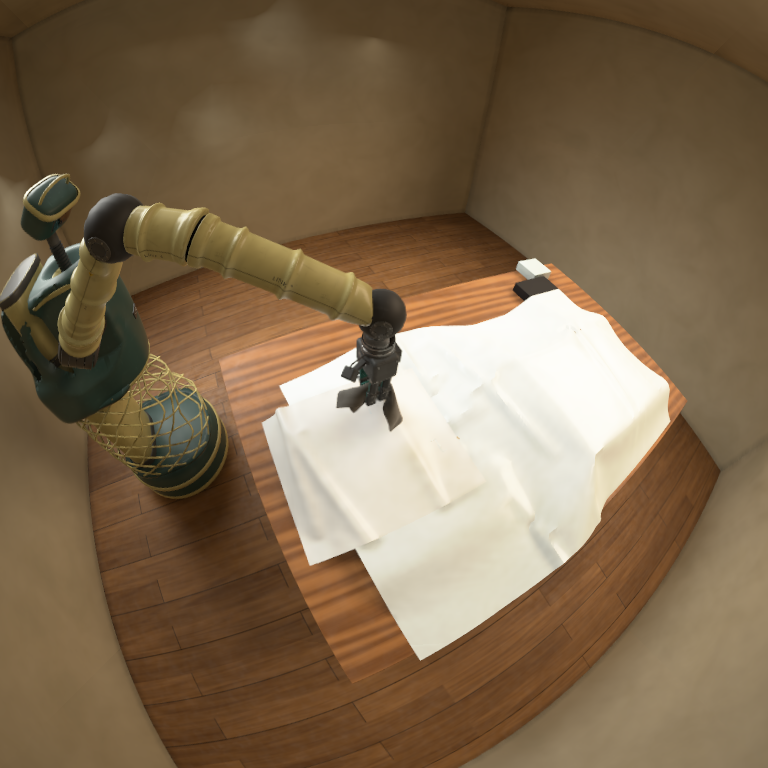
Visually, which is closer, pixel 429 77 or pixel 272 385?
pixel 272 385

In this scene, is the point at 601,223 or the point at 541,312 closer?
the point at 541,312

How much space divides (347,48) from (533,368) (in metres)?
2.685

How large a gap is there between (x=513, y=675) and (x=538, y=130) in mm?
3874

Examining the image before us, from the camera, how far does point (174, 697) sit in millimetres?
797

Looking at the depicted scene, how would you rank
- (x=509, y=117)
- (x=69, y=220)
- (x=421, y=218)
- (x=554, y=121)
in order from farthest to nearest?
1. (x=421, y=218)
2. (x=509, y=117)
3. (x=554, y=121)
4. (x=69, y=220)

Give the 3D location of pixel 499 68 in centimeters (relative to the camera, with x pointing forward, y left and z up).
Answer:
(206.5, -112.7, 307.9)

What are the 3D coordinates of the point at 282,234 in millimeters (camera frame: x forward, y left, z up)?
(2728, 924, 1361)

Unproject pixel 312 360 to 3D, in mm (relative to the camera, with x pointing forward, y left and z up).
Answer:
(1067, 233, 77)

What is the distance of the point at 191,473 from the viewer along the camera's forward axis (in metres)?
1.323

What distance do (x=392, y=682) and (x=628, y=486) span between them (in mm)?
1712

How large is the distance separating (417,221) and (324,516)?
10.720ft

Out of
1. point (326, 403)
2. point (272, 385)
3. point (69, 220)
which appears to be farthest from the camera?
point (69, 220)

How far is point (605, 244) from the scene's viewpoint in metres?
2.172

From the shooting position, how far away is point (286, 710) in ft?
2.870

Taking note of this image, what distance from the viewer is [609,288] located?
2309 mm

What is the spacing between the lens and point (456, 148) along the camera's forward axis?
2.775m

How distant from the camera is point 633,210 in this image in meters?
1.804

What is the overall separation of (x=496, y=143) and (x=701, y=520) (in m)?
3.752

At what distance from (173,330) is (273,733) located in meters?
2.507

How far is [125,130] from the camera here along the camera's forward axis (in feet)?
4.314

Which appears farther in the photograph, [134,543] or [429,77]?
[429,77]

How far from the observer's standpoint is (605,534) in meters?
1.431
